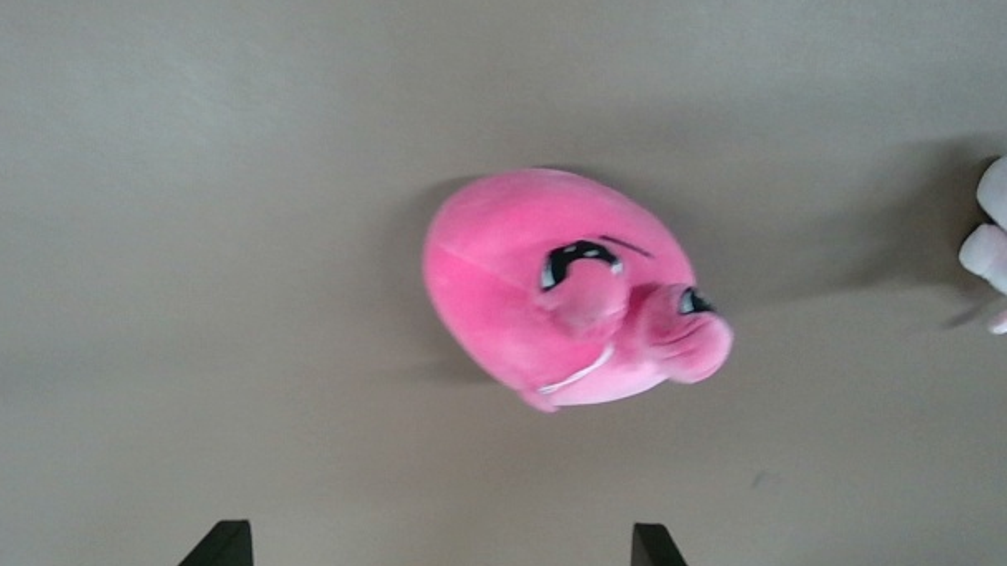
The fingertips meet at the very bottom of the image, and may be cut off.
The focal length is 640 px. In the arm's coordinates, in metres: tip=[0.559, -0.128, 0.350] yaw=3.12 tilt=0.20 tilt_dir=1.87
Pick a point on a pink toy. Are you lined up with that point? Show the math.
Pink toy: pixel (563, 287)
Going straight down, the gripper lands at: (439, 301)
Offset right in the picture ≈ 0.063 m
Offset up in the picture ≈ 0.029 m
Picture right, in the arm's axes = (cos(yaw), sin(yaw)) = (cos(3.12), sin(3.12)) = (-1.000, 0.022)
Picture up, in the arm's axes = (-sin(yaw), cos(yaw)) = (-0.022, -1.000)
Move = offset right · picture right + offset up · picture up = 0.063 · (-1.000, 0.022) + 0.029 · (-0.022, -1.000) = (-0.064, -0.028) m
Target = tip + move = (0.559, -0.128) + (-0.064, -0.028) = (0.495, -0.156) m
Length of the move = √((-0.064)² + (-0.028)²) = 0.070 m
Lined up (within 0.02 m)? 0.070 ≥ 0.02, so no
